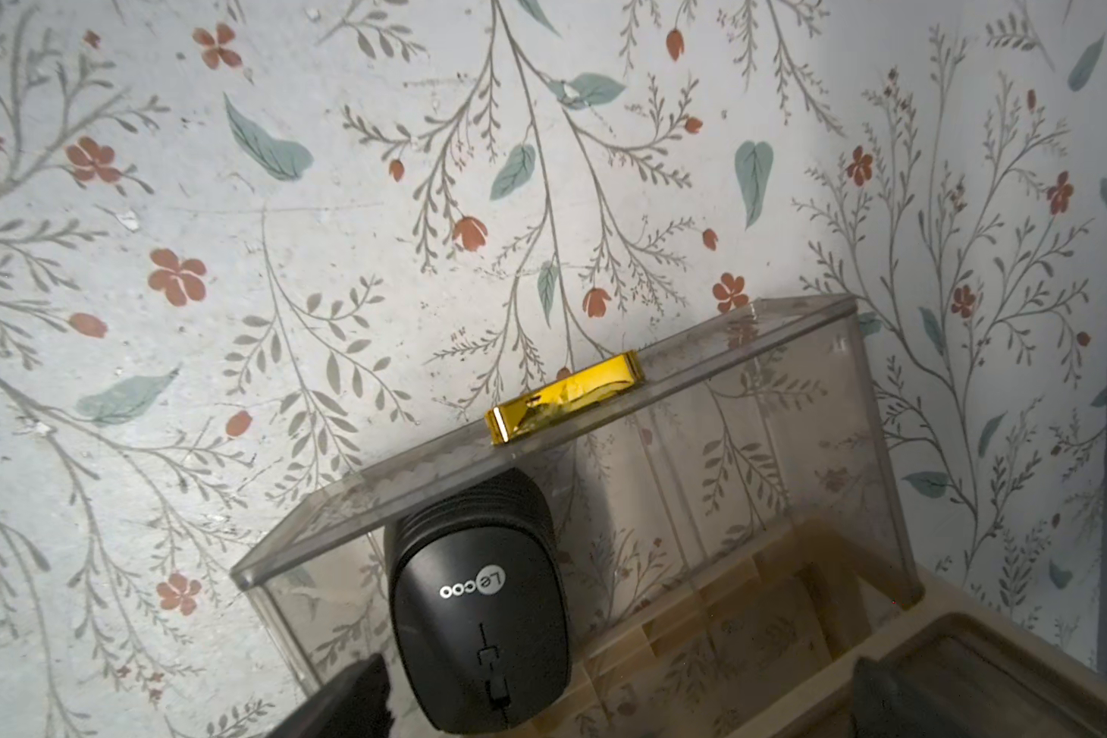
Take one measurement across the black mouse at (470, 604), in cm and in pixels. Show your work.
Actual size ≈ 5.4 cm
Opposite edges: (391, 617), (562, 590)
Size in pixels = √((562 - 391)² + (617 - 590)²) = 173 px
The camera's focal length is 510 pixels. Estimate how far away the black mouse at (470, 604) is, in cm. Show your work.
Distance = focal length · actual size / size in pixels = 510 · 5.4 / 173 = 15.9 cm
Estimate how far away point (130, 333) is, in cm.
16.4
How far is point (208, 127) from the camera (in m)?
0.160
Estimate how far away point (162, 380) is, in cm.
16.9
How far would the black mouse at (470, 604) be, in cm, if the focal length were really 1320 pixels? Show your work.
Distance = focal length · actual size / size in pixels = 1320 · 5.4 / 173 = 41.2 cm
